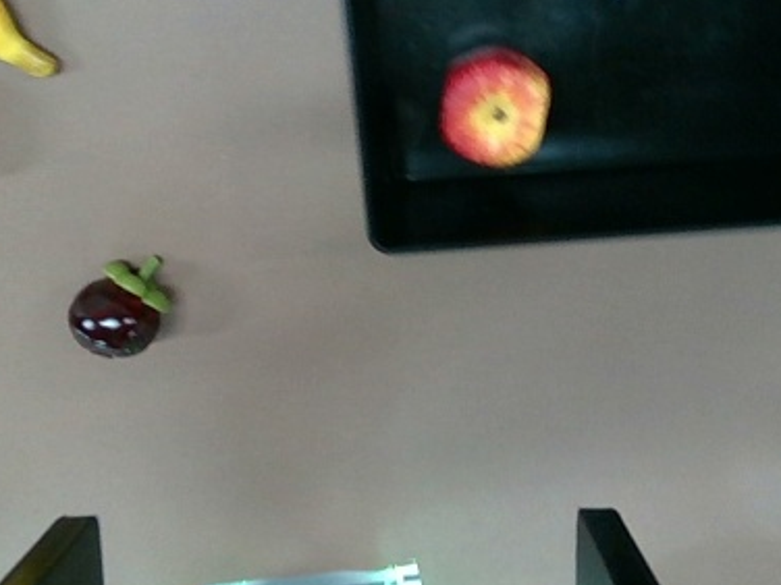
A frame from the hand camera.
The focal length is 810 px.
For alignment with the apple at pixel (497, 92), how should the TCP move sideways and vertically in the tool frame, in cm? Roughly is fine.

right 7 centimeters and up 11 centimeters

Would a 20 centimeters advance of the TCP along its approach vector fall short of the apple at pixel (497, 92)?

yep

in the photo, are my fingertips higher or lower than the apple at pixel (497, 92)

lower

